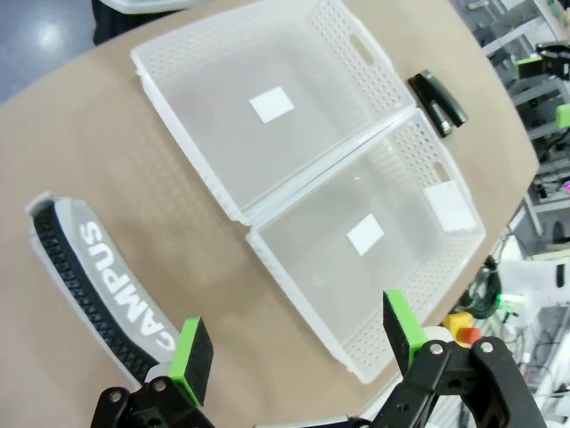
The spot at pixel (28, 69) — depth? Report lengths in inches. Approximately 38.3 in.
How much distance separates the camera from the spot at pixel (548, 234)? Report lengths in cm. Approximately 211.7 cm.
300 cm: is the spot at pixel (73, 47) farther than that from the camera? No.
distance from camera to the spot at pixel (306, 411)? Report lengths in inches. Approximately 14.2 in.
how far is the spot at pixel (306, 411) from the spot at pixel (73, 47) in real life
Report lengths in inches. Approximately 61.3 in.
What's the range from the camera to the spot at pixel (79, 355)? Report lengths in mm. Approximately 276 mm.
